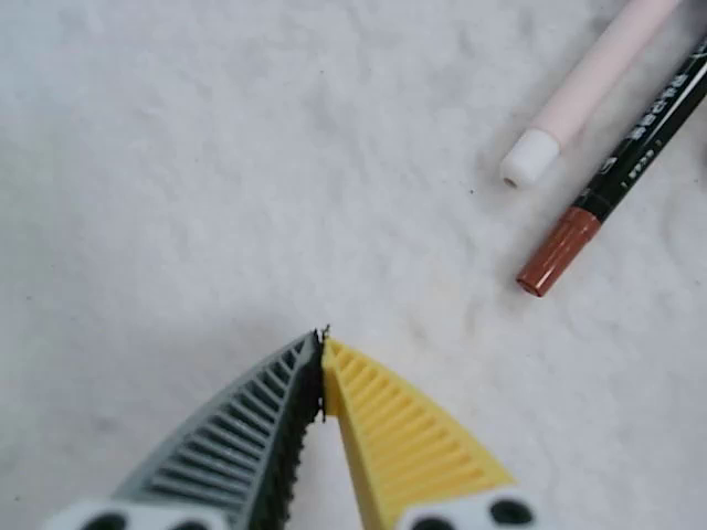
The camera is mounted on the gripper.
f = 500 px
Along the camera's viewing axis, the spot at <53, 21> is 160 millimeters out.
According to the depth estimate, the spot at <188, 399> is 147 millimeters from the camera.
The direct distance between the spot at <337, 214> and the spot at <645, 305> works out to 93 millimeters.
